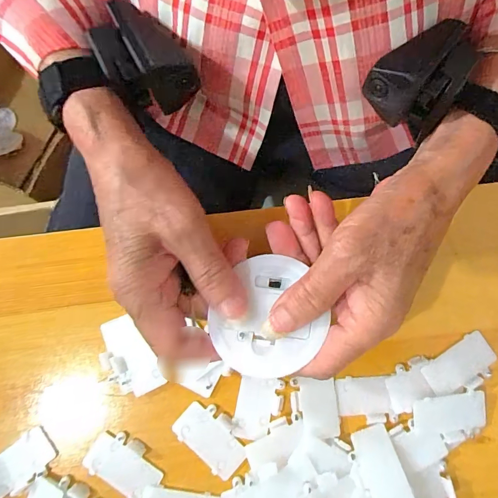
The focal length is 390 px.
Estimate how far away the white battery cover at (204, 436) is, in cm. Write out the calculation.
Edge pixels: (184, 411), (240, 466)
Real size ~ 4.9 cm
Size in the image = sqrt((240 - 184)**2 + (466 - 411)**2) = 78 px
Distance = focal length * real size / size in the image = 390 * 4.9 / 78 = 24.5 cm
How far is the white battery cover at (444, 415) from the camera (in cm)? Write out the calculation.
Edge pixels: (412, 419), (486, 409)
Real size ~ 4.6 cm
Size in the image = sqrt((486 - 412)**2 + (419 - 409)**2) = 75 px
Distance = focal length * real size / size in the image = 390 * 4.6 / 75 = 23.9 cm
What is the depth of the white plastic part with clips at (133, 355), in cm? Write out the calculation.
Edge pixels: (110, 320), (143, 395)
Real size ~ 5.3 cm
Size in the image = sqrt((143 - 110)**2 + (395 - 320)**2) = 82 px
Distance = focal length * real size / size in the image = 390 * 5.3 / 82 = 25.2 cm
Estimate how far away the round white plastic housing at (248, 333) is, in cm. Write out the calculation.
Edge pixels: (207, 316), (331, 316)
Real size ~ 6.9 cm
Size in the image = 331 - 207 = 124 px
Distance = focal length * real size / size in the image = 390 * 6.9 / 124 = 21.7 cm
